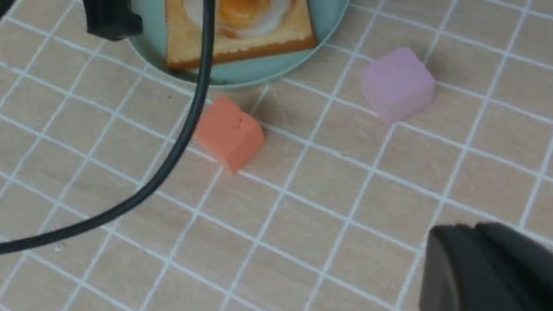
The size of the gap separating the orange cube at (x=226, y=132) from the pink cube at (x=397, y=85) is 7.4 cm.
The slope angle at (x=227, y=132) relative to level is 2°.
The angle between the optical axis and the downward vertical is 23°.
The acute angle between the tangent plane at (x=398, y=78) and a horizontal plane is 1°.
